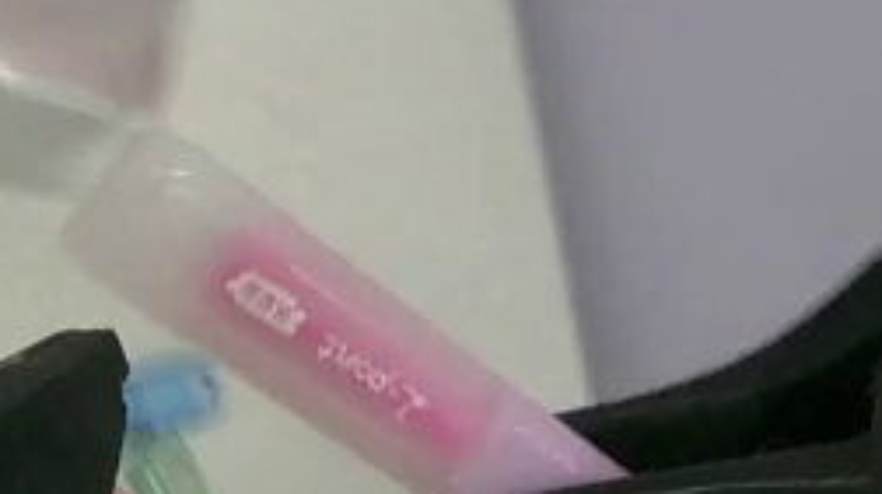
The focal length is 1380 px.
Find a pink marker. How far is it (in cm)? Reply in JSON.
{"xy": [173, 232], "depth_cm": 20.7}
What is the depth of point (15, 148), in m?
0.448
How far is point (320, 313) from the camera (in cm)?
21.7
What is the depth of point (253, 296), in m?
0.212
